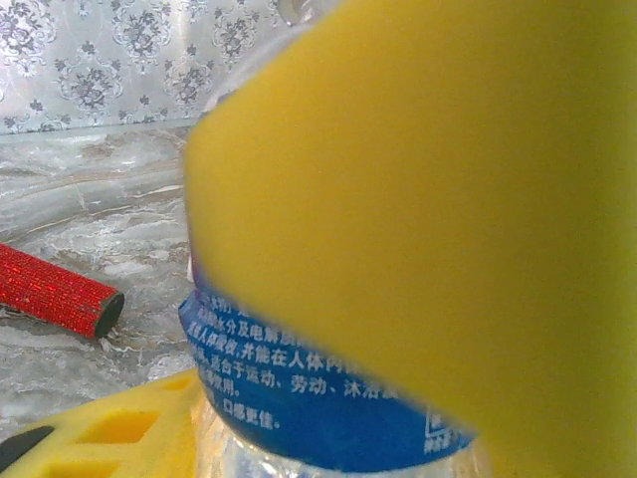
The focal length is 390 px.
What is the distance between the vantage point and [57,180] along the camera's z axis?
384 mm

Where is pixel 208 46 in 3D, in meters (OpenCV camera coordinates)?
(-0.146, -0.246, 0.494)

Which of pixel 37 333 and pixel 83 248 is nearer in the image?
pixel 37 333

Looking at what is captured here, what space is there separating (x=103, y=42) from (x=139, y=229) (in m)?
0.219

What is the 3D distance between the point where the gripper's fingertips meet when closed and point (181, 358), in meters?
0.247

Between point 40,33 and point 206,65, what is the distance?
0.181 metres

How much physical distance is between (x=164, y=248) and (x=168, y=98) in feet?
0.809

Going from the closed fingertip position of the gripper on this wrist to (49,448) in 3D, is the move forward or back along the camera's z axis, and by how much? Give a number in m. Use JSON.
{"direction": "back", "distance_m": 0.035}

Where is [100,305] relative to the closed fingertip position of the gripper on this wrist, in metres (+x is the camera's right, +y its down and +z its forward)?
(-0.161, 0.012, 0.184)

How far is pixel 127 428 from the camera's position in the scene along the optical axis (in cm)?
7.2

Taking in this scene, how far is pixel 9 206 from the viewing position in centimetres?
34.8

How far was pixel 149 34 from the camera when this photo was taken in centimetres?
44.2

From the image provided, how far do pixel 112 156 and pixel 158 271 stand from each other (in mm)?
167

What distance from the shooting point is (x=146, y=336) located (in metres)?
0.308

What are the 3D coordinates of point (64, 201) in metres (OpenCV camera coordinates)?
(-0.248, -0.036, 0.370)

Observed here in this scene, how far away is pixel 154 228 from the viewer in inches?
15.05

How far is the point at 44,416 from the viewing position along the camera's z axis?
25.2 cm

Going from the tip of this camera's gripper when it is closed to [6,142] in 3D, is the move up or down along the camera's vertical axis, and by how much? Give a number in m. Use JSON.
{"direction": "up", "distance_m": 0.134}

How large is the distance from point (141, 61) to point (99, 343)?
0.335 metres

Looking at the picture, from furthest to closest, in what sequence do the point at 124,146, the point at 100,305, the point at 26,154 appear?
the point at 124,146, the point at 26,154, the point at 100,305

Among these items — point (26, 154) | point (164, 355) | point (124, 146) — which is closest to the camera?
point (164, 355)

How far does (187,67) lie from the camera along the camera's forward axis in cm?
49.7

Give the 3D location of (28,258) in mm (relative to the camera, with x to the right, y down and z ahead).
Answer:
(-216, 14, 282)

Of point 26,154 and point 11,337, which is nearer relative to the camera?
point 11,337

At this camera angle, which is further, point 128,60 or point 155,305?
point 128,60

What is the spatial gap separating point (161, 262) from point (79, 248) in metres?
0.070

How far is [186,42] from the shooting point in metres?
0.473
